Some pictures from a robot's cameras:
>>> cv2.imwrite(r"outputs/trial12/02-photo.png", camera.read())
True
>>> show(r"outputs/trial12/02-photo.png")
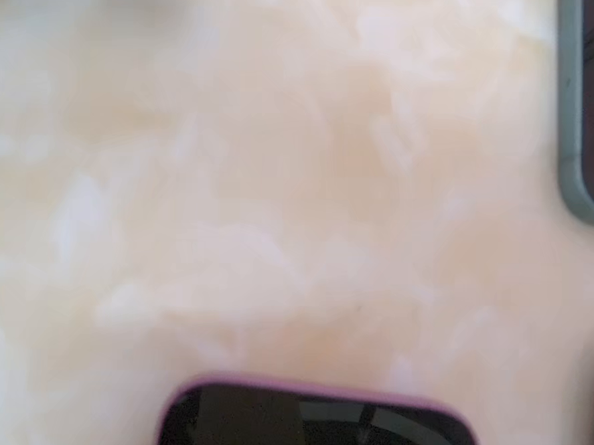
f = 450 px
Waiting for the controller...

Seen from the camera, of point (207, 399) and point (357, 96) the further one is point (357, 96).
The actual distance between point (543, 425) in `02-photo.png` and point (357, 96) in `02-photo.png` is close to 9.2 centimetres.
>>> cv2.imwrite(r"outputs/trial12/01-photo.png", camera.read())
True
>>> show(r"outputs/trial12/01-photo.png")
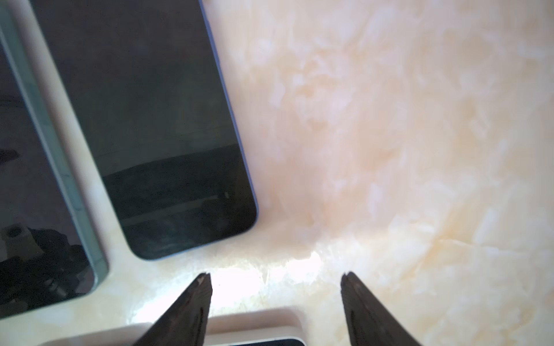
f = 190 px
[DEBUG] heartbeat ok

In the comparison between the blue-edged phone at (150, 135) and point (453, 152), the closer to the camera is the blue-edged phone at (150, 135).
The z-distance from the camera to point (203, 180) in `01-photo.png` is 10.1 centimetres.
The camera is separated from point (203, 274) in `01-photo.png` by 11.0 centimetres.
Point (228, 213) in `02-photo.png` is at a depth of 11.0 centimetres.
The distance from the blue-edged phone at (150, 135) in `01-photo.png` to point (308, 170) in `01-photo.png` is 8.4 centimetres.
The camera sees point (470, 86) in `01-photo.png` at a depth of 11.8 centimetres.
